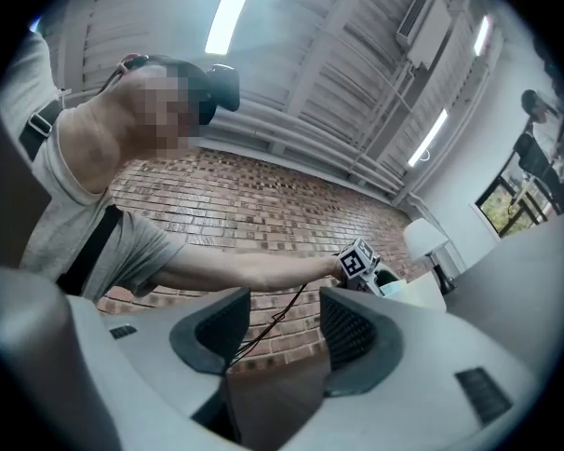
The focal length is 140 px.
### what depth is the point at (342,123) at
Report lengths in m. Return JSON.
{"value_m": 1.71}

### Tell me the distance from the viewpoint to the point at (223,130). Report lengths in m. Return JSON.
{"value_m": 1.56}

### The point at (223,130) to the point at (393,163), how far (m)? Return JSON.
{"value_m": 3.22}

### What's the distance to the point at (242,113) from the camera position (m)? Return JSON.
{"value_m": 1.24}

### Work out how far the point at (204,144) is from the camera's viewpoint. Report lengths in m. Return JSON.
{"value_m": 1.22}

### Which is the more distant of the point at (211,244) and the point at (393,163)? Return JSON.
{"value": "point at (393,163)"}

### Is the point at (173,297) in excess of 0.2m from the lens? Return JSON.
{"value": true}

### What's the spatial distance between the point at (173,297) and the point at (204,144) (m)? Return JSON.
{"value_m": 1.42}

